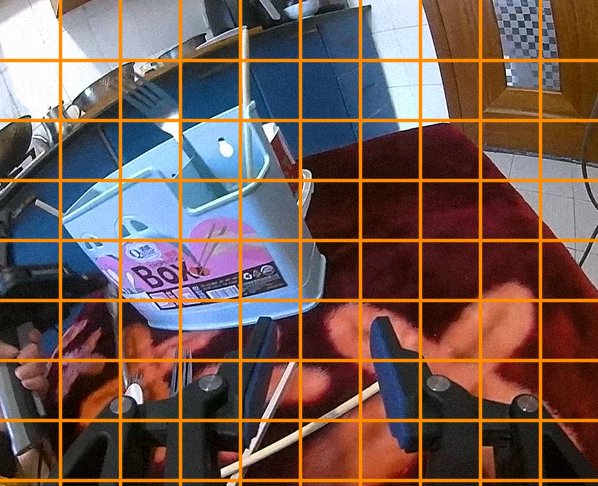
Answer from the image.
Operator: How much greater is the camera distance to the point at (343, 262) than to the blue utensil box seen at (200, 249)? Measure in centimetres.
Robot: 5.6 cm.
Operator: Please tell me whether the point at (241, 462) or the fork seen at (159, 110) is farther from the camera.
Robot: The fork seen at (159, 110).
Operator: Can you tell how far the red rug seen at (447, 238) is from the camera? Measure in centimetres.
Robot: 22.3 cm.
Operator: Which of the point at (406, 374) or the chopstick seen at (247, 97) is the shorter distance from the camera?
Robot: The point at (406, 374).
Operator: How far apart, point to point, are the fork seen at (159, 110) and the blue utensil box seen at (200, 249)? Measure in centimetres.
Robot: 10.9 cm.
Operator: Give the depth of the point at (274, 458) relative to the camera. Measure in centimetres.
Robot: 13.9 cm.
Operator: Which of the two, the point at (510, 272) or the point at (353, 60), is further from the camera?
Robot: The point at (353, 60).
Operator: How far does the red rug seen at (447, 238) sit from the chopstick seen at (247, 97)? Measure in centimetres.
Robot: 18.0 cm.
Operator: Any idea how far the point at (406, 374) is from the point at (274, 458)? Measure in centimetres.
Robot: 10.7 cm.
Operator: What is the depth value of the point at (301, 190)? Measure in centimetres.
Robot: 33.5 cm.
